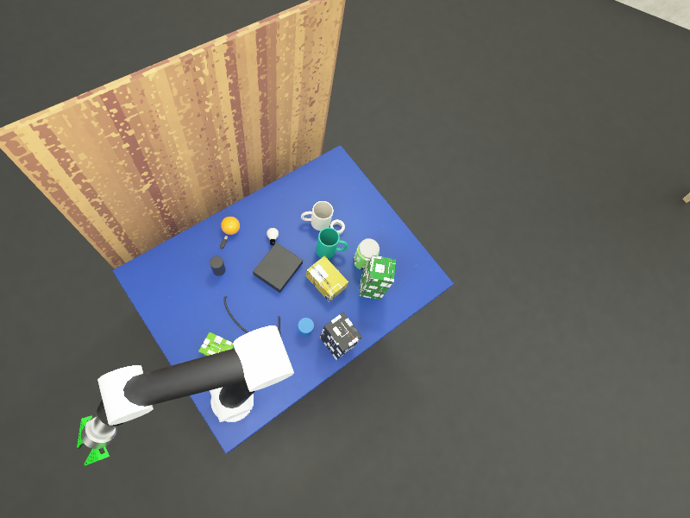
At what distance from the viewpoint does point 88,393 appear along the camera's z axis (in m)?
1.919

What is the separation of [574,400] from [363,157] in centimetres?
161.3

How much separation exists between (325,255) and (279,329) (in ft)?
0.922

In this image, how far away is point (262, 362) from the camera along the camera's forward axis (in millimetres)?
860

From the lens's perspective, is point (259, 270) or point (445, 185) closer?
point (259, 270)

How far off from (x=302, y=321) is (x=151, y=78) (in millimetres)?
763

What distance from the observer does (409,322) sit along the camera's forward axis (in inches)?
87.53

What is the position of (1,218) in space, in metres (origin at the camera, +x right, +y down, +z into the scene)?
(-1.589, -0.185, 2.134)

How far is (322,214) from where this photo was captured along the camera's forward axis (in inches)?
63.10

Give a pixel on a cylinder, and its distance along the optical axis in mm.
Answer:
[305,327], 1399 mm

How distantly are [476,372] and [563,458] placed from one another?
1.735 feet

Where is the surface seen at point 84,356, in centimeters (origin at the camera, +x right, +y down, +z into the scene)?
(-111.2, 41.7, 196.7)

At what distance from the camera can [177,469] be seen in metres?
1.863

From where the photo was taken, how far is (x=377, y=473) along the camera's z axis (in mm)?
1960

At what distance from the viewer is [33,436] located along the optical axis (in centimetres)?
183.5

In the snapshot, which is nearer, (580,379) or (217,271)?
(217,271)

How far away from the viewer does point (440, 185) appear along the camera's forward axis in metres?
2.534

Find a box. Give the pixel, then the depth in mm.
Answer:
(326,278), 1456 mm

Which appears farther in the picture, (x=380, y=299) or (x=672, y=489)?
(x=672, y=489)
